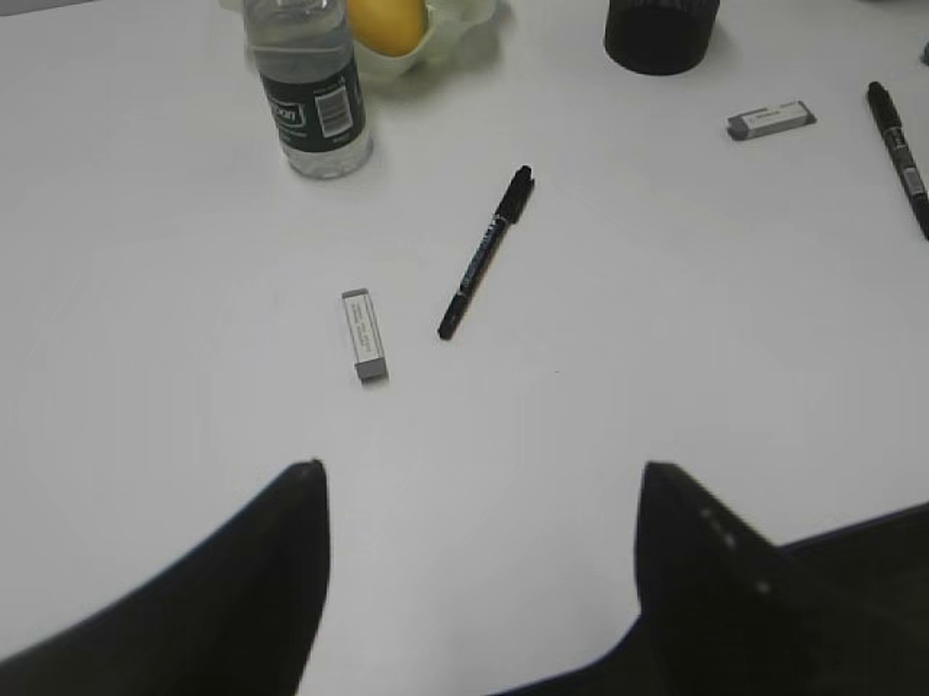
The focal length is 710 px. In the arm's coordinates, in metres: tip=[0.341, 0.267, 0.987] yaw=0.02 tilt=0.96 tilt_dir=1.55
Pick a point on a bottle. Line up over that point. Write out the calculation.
Bottle: pixel (308, 94)
Spot straight below the gripper: (444, 692)
Error right in the image ~ -0.090 m
Error up in the image ~ 0.298 m
Image right, in the arm's axes = (cos(yaw), sin(yaw)) = (cos(0.02), sin(0.02)) = (1.000, 0.020)
Image up, in the arm's axes = (-sin(yaw), cos(yaw)) = (-0.020, 1.000)
Move = error right * image right + error up * image up = -0.090 * (1.000, 0.020) + 0.298 * (-0.020, 1.000) = (-0.096, 0.296) m
Goal = tip + move = (0.341, 0.267) + (-0.096, 0.296) = (0.245, 0.563) m
Length of the move = sqrt((-0.096)**2 + 0.296**2) = 0.311 m
Lined up before moving (within 0.02 m)? 0.311 >= 0.02, so no
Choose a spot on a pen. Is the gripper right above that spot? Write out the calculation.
Pen: pixel (486, 251)
Spot straight below the gripper: (444, 692)
Error right in the image ~ 0.017 m
Error up in the image ~ 0.230 m
Image right, in the arm's axes = (cos(yaw), sin(yaw)) = (cos(0.02), sin(0.02)) = (1.000, 0.020)
Image up, in the arm's axes = (-sin(yaw), cos(yaw)) = (-0.020, 1.000)
Move = error right * image right + error up * image up = 0.017 * (1.000, 0.020) + 0.230 * (-0.020, 1.000) = (0.012, 0.230) m
Goal = tip + move = (0.341, 0.267) + (0.012, 0.230) = (0.353, 0.497) m
Length of the move = sqrt(0.012**2 + 0.230**2) = 0.230 m
Lined up (within 0.02 m)? 0.230 >= 0.02, so no
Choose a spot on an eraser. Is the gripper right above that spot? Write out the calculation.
Eraser: pixel (365, 334)
Spot straight below the gripper: (444, 692)
Error right in the image ~ -0.049 m
Error up in the image ~ 0.169 m
Image right, in the arm's axes = (cos(yaw), sin(yaw)) = (cos(0.02), sin(0.02)) = (1.000, 0.020)
Image up, in the arm's axes = (-sin(yaw), cos(yaw)) = (-0.020, 1.000)
Move = error right * image right + error up * image up = -0.049 * (1.000, 0.020) + 0.169 * (-0.020, 1.000) = (-0.052, 0.168) m
Goal = tip + move = (0.341, 0.267) + (-0.052, 0.168) = (0.289, 0.435) m
Length of the move = sqrt((-0.052)**2 + 0.168**2) = 0.176 m
Lined up (within 0.02 m)? 0.176 >= 0.02, so no
